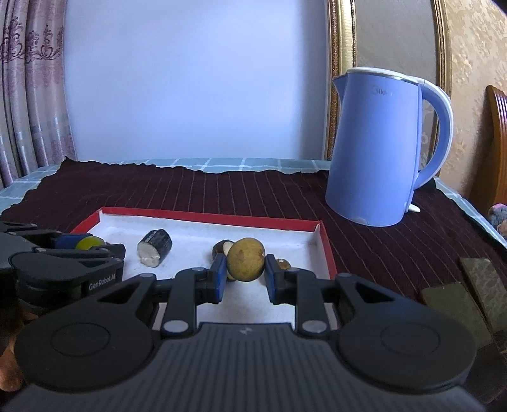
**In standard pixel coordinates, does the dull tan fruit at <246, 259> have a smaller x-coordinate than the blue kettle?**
Yes

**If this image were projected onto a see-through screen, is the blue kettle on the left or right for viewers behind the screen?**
Left

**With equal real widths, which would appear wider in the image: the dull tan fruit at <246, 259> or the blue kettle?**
The dull tan fruit

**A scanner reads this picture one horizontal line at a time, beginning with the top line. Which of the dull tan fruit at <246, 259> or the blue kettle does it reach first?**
The blue kettle

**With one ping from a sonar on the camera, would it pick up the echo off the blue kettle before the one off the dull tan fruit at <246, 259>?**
No

